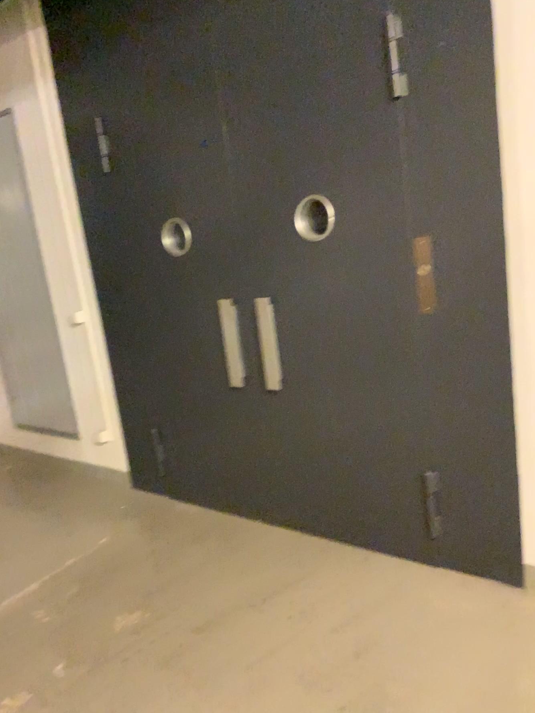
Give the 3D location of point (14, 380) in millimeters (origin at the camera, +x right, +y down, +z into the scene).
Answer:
(-1922, 179, 4904)

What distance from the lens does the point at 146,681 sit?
230cm

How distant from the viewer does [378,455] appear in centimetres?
290

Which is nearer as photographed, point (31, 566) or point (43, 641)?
point (43, 641)

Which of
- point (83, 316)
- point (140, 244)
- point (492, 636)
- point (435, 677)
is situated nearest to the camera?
point (435, 677)

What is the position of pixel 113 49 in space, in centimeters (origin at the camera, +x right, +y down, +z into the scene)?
(-81, -161, 338)

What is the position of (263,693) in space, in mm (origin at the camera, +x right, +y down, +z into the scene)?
(-12, 1132, 2159)

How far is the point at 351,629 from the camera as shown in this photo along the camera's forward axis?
2.43m

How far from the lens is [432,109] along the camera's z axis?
235 cm

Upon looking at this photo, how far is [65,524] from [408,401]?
84.7 inches

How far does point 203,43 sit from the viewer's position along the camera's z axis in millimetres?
2983

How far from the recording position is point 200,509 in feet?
12.1

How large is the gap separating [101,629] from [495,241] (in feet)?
7.14

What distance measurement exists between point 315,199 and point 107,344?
1879 millimetres

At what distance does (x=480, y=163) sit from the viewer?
2.29 meters

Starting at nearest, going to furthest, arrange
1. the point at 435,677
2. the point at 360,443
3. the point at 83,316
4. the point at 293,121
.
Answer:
the point at 435,677
the point at 293,121
the point at 360,443
the point at 83,316

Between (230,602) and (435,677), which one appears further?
(230,602)

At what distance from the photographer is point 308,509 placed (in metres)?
3.27

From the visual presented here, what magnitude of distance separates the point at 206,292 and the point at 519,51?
6.01ft

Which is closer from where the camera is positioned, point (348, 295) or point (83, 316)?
point (348, 295)

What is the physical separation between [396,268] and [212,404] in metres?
1.39

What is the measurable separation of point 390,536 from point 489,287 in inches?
49.6

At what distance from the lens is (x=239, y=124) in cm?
295
